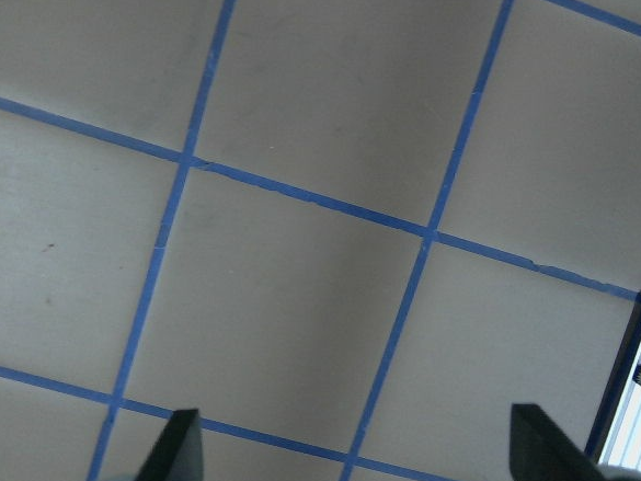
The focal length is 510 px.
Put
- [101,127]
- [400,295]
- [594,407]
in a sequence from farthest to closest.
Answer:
[594,407] → [400,295] → [101,127]

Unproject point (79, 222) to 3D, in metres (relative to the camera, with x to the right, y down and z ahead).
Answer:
(-0.218, -0.016, 0.459)

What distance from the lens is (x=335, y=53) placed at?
0.46m

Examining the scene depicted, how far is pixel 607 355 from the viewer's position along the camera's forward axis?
20.57 inches

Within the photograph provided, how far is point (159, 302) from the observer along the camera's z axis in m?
0.48

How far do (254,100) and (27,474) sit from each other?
0.42 metres

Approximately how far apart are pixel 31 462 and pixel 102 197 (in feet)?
0.88

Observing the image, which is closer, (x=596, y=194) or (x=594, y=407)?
(x=596, y=194)

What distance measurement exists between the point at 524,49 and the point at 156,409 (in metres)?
0.48

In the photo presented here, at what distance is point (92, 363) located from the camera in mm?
480

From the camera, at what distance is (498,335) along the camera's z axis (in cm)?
50.9

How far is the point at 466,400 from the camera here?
0.52 m

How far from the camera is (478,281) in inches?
19.63

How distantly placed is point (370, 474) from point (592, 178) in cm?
36.6

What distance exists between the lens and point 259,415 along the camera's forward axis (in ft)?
1.64

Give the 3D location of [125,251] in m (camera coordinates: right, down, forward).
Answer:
(-0.179, 0.010, 0.467)

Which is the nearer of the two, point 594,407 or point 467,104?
point 467,104

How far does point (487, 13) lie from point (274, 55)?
0.644ft

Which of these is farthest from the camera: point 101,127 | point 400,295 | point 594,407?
point 594,407

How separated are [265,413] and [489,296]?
247 mm

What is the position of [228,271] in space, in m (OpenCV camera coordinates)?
(-0.086, 0.029, 0.477)

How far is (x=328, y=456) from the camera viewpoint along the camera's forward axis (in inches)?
20.21

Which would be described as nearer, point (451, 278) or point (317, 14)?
point (317, 14)
